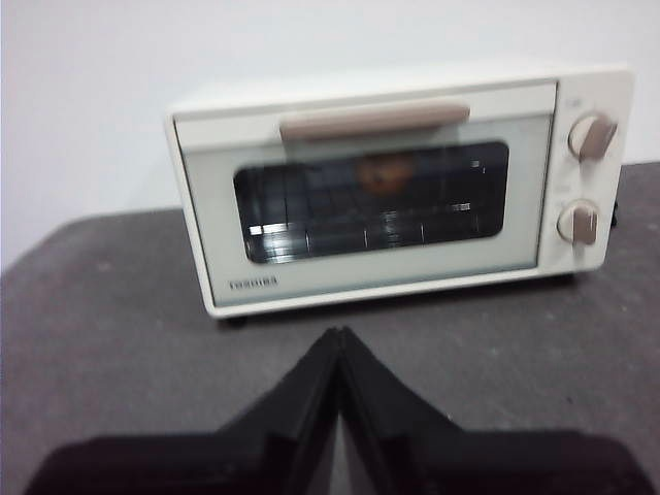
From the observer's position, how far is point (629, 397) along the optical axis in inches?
12.62

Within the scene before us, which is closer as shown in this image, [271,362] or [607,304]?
[271,362]

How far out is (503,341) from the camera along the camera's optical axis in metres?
0.387

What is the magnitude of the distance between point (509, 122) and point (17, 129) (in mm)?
719

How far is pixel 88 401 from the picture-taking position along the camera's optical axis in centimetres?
36.4

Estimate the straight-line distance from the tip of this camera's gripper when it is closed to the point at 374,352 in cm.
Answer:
27.2

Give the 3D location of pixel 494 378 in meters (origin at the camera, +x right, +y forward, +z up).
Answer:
(0.116, 0.348, -0.097)

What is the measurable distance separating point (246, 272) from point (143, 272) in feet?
0.742

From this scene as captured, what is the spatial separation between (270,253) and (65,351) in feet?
0.700

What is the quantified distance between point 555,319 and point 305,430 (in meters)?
0.384

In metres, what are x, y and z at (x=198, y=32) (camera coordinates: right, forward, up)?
(-0.202, 0.684, 0.314)

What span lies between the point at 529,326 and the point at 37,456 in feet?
1.263

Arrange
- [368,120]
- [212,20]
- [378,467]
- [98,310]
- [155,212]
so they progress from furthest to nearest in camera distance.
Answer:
[155,212]
[212,20]
[98,310]
[368,120]
[378,467]

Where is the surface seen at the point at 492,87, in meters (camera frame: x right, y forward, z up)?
(0.114, 0.349, 0.119)

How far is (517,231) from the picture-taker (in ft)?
1.357

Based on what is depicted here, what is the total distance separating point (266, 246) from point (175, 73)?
0.446 meters

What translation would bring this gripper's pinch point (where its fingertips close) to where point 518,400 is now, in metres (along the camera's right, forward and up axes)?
(0.124, 0.203, -0.076)

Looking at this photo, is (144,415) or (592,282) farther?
(592,282)

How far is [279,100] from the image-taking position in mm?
338

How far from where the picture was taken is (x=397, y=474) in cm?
6.0

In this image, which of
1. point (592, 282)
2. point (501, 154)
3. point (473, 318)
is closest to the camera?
point (501, 154)

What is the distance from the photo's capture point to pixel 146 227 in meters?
0.708

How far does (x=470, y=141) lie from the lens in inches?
14.67

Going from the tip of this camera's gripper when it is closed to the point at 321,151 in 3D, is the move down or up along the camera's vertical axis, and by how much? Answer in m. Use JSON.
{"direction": "up", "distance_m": 0.105}

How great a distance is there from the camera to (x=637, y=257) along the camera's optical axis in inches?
19.59

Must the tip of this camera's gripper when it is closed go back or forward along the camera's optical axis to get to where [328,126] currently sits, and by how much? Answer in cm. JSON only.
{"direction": "forward", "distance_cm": 21.6}

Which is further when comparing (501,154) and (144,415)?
(501,154)
